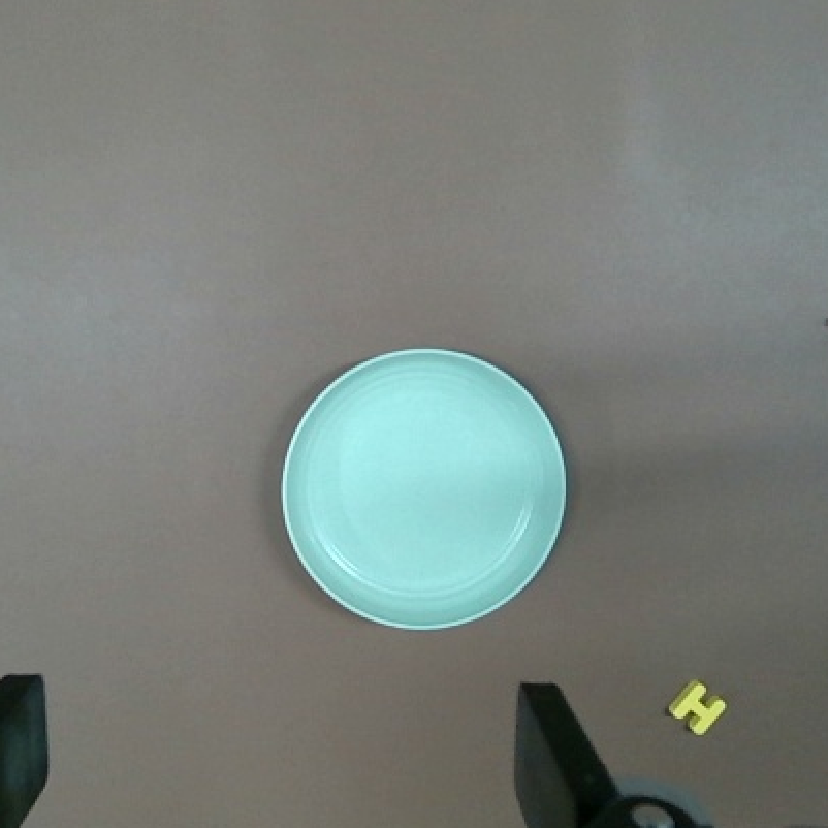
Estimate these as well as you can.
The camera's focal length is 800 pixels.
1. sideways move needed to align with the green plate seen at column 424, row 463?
7.6 cm to the right.
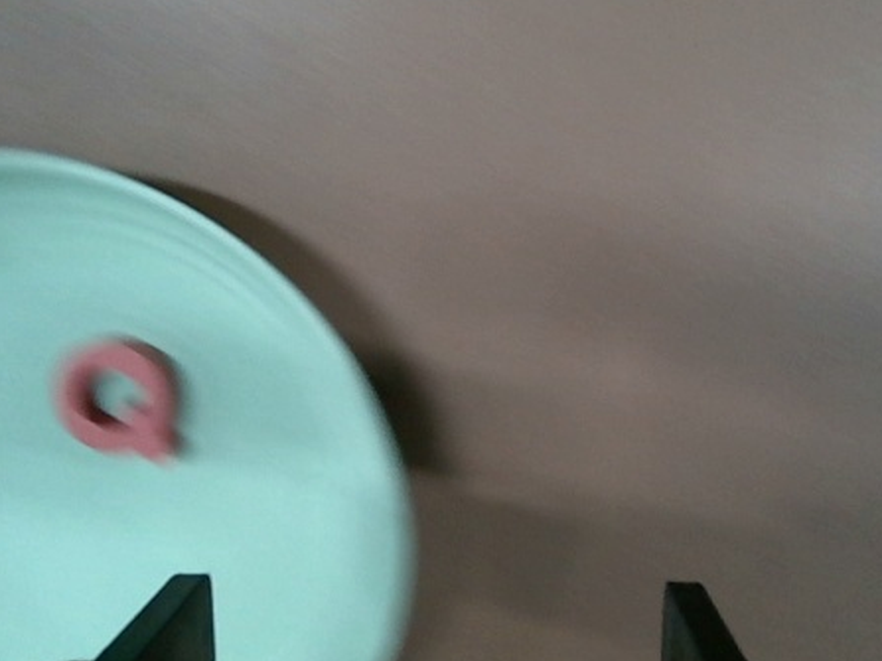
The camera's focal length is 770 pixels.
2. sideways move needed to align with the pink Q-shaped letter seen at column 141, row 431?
8.7 cm to the left.
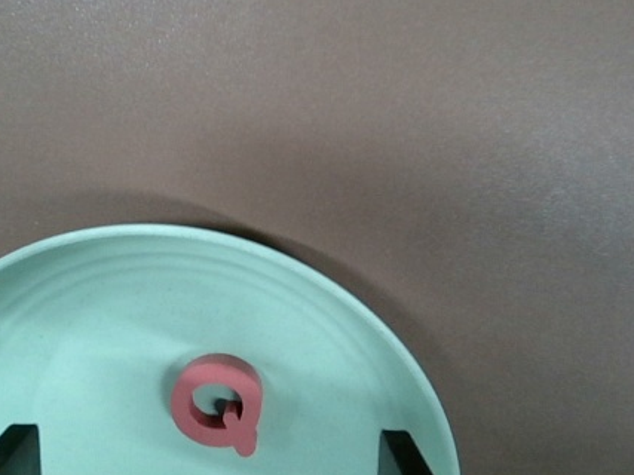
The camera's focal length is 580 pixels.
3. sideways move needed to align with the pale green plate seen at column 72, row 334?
5.2 cm to the left.
